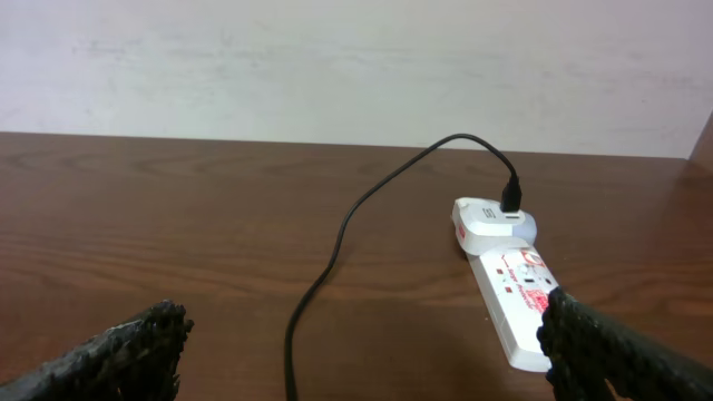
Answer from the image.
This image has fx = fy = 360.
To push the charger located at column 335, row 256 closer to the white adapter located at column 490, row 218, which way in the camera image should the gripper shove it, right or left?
Right

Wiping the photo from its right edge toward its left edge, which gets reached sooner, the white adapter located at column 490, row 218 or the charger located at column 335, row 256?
The white adapter

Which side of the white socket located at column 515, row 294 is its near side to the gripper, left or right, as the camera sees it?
Left

